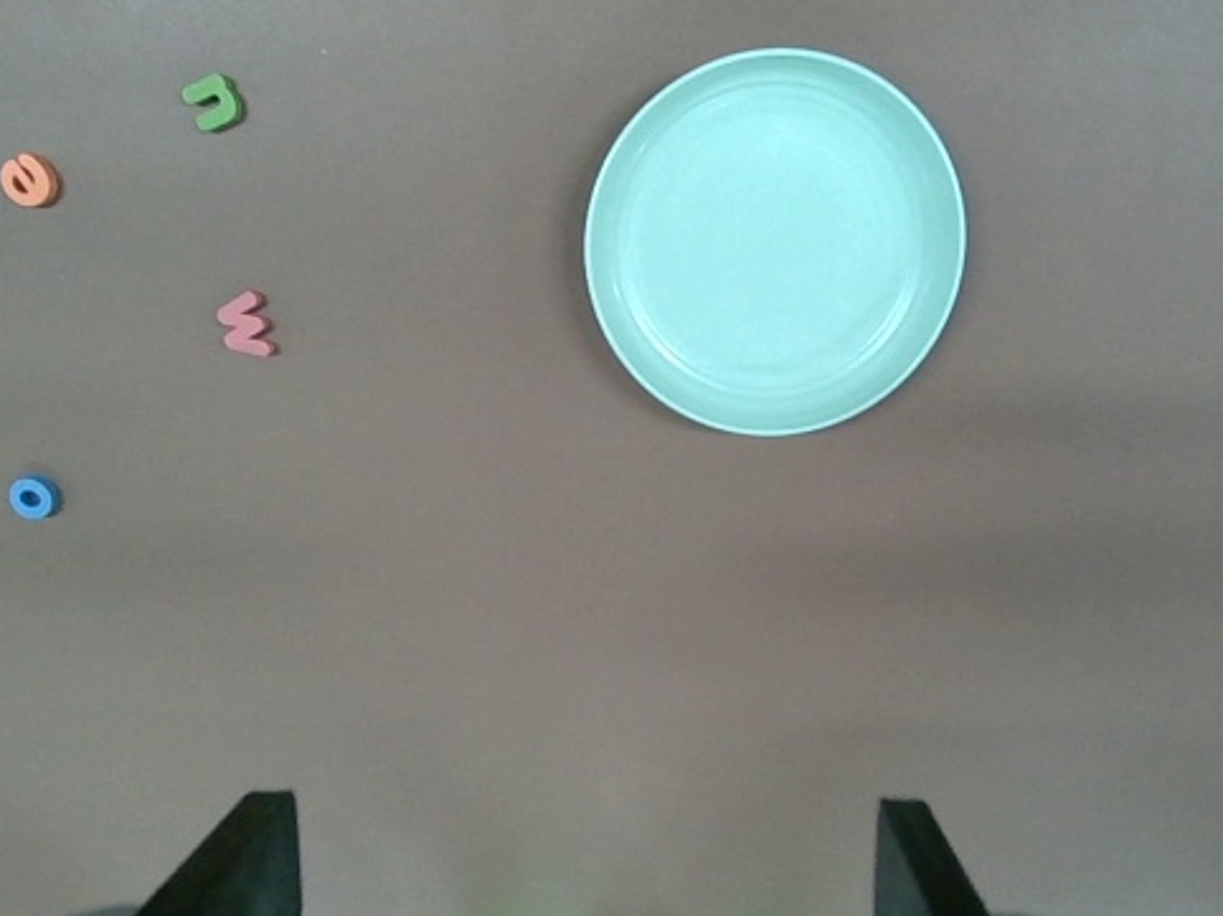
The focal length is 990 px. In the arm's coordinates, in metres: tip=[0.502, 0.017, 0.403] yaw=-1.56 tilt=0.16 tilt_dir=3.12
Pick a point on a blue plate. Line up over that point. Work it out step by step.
Blue plate: pixel (775, 216)
Spot straight below the gripper: (636, 377)
Error right in the image ≈ 0.075 m
Error up in the image ≈ 0.083 m
Image right, in the arm's axes = (cos(yaw), sin(yaw)) = (cos(-1.56), sin(-1.56)) = (0.011, -1.000)
Image up, in the arm's axes = (-sin(yaw), cos(yaw)) = (1.000, 0.011)
Move = error right * image right + error up * image up = 0.075 * (0.011, -1.000) + 0.083 * (1.000, 0.011) = (0.084, -0.074) m
Target = tip + move = (0.502, 0.017) + (0.084, -0.074) = (0.586, -0.057) m
Distance to move = sqrt(0.084^2 + (-0.074)^2) = 0.112 m
Already lined up (within 0.02 m)? 0.112 >= 0.02, so no
